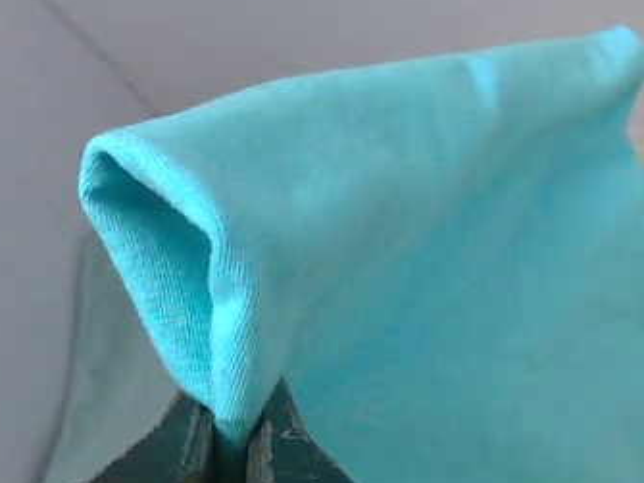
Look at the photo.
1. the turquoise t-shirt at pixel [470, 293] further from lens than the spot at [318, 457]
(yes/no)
yes
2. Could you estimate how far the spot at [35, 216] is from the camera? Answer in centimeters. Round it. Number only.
47
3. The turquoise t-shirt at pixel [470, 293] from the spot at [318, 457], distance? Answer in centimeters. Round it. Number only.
11
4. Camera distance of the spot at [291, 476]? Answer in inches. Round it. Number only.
3
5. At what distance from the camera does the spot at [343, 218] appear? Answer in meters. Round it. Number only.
0.13
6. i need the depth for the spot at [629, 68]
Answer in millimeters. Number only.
221
